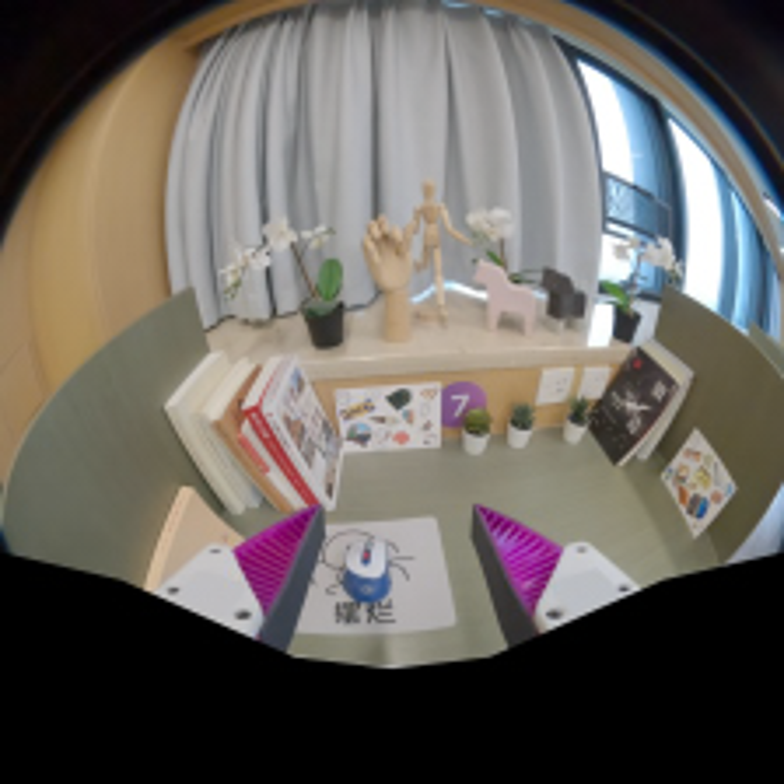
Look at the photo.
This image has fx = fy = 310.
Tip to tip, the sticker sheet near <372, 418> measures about 20.8 cm.
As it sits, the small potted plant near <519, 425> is 9.1 cm tall.
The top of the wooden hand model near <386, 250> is 43.6 cm above the tabletop.
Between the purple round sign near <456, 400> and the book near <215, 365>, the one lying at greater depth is the purple round sign.
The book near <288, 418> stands 23.8 cm high.
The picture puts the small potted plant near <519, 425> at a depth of 61.9 cm.
